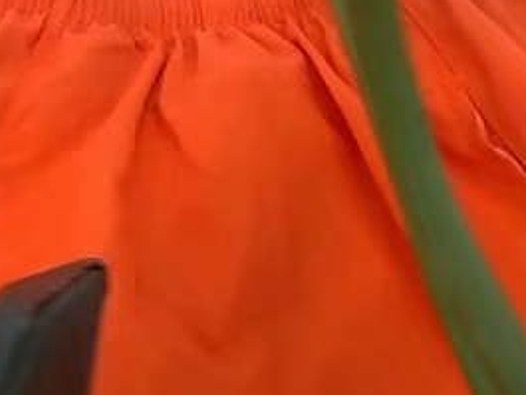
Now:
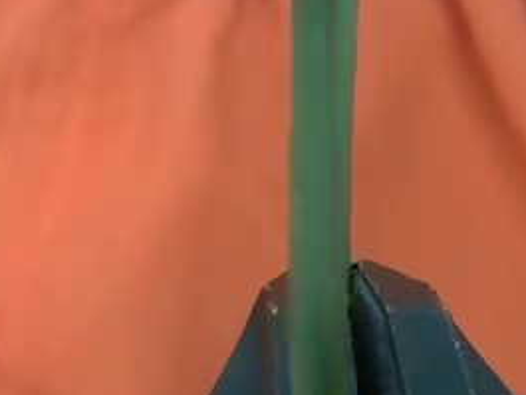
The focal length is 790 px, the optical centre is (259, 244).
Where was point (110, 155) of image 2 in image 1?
hidden
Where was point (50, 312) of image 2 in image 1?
out of view
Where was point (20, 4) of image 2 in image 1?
out of view
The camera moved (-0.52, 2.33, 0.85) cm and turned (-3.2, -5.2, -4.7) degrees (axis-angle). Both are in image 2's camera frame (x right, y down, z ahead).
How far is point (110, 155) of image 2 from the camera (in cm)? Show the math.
Same point in image 1: hidden, so can't triangulate
Depth by eye: about 21.0 cm
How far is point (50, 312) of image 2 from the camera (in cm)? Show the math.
Same point in image 1: out of view, so can't triangulate
Depth by eye: about 19.5 cm
